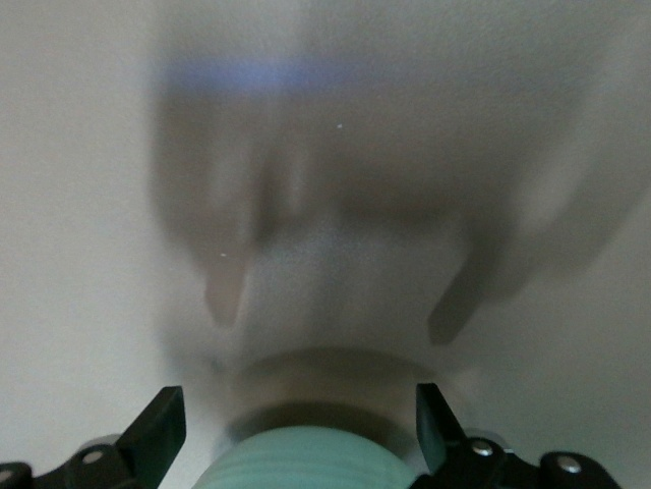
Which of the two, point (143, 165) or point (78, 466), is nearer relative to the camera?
point (78, 466)

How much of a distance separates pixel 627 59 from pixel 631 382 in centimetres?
13.3

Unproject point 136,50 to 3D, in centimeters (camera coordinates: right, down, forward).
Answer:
(-5.6, -5.7, 11.4)

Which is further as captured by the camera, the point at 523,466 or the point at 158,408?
the point at 158,408

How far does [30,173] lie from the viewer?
13.9cm

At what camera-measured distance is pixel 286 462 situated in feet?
0.51

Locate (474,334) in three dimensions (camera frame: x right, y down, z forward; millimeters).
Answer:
(59, 36, 159)

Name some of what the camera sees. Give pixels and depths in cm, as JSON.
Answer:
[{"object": "greenish bowl wall", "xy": [305, 464], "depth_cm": 15.4}]

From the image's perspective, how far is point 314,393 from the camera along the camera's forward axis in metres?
0.19

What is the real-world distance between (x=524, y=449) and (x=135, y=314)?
0.20 m

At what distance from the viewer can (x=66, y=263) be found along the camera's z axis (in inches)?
6.27

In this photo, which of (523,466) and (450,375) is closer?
(523,466)

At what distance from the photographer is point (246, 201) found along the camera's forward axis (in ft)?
0.45

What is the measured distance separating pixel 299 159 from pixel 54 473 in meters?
0.11

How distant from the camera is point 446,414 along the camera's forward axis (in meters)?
0.12

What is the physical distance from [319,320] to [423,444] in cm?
6.0

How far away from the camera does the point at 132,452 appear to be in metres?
0.11

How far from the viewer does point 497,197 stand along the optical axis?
0.13 metres
